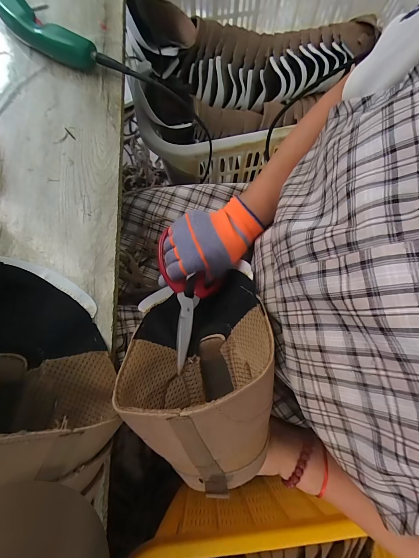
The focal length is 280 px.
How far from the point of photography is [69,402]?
29.0cm

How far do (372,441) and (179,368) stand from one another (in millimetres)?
206

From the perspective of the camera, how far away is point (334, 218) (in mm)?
201

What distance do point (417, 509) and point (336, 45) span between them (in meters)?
1.03

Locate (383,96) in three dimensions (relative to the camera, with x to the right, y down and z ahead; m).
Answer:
(0.133, -0.139, 0.211)

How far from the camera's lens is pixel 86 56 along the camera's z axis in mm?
442

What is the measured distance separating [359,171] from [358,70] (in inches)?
5.59

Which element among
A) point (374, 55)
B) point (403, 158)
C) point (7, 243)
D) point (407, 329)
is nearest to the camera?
point (407, 329)

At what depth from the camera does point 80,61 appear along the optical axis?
446mm

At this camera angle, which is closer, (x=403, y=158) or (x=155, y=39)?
(x=403, y=158)

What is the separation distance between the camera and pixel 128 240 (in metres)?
0.46

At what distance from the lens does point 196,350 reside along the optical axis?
0.35 metres

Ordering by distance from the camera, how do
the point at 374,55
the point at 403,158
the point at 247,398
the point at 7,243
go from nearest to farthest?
the point at 403,158, the point at 247,398, the point at 374,55, the point at 7,243

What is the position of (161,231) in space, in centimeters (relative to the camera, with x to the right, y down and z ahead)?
(-7.8, -7.8, 45.5)

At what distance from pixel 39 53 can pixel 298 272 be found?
0.56 metres

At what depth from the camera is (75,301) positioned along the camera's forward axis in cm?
34.2

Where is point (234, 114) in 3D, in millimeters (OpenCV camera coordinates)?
(71, -468, 796)

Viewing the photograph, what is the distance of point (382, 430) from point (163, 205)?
399 mm

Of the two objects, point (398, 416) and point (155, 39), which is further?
point (155, 39)

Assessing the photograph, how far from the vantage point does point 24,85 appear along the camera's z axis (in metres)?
0.45

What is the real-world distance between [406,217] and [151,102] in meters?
0.69

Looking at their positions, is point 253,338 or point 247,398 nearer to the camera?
point 247,398

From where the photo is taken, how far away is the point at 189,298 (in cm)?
35.8
